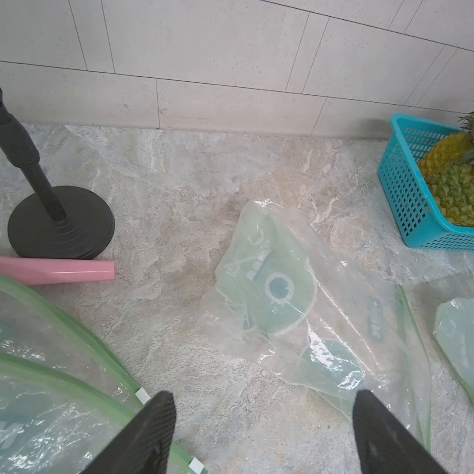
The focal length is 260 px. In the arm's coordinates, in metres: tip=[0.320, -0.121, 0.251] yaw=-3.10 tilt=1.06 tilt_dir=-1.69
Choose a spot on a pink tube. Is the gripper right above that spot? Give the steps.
Pink tube: at (31, 272)
Going straight down, the gripper lands at: (208, 420)
Offset right in the image ≈ -0.206 m
Offset up in the image ≈ 0.127 m
Image right, in the arm's axes = (cos(yaw), sin(yaw)) = (cos(-3.10), sin(-3.10)) = (-0.999, -0.042)
Image up, in the arm's axes = (-sin(yaw), cos(yaw)) = (0.042, -0.999)
Move = offset right * image right + offset up * image up = -0.206 * (-0.999, -0.042) + 0.127 * (0.042, -0.999) = (0.211, -0.118) m
Target = tip + move = (0.320, -0.121) + (0.211, -0.118) = (0.531, -0.239) m
Distance to move = sqrt(0.211^2 + (-0.118)^2) = 0.242 m
Lined up (within 0.02 m)? 0.242 >= 0.02, so no
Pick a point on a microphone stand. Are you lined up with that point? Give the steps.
Microphone stand: at (62, 219)
Going straight down, the gripper lands at: (208, 420)
Offset right in the image ≈ -0.203 m
Offset up in the image ≈ 0.198 m
Image right, in the arm's axes = (cos(yaw), sin(yaw)) = (cos(-3.10), sin(-3.10)) = (-0.999, -0.042)
Image up, in the arm's axes = (-sin(yaw), cos(yaw)) = (0.042, -0.999)
Move = offset right * image right + offset up * image up = -0.203 * (-0.999, -0.042) + 0.198 * (0.042, -0.999) = (0.211, -0.189) m
Target = tip + move = (0.320, -0.121) + (0.211, -0.189) = (0.531, -0.310) m
Distance to move = sqrt(0.211^2 + (-0.189)^2) = 0.283 m
Lined up (within 0.02 m)? 0.283 >= 0.02, so no
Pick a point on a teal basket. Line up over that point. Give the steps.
Teal basket: at (426, 229)
Going straight down, the gripper lands at: (208, 420)
Offset right in the image ≈ 0.327 m
Offset up in the image ≈ 0.256 m
Image right, in the arm's axes = (cos(yaw), sin(yaw)) = (cos(-3.10), sin(-3.10)) = (-0.999, -0.042)
Image up, in the arm's axes = (-sin(yaw), cos(yaw)) = (0.042, -0.999)
Move = offset right * image right + offset up * image up = 0.327 * (-0.999, -0.042) + 0.256 * (0.042, -0.999) = (-0.316, -0.269) m
Target = tip + move = (0.320, -0.121) + (-0.316, -0.269) = (0.004, -0.390) m
Distance to move = sqrt((-0.316)^2 + (-0.269)^2) = 0.415 m
Already lined up (within 0.02 m)? 0.415 >= 0.02, so no
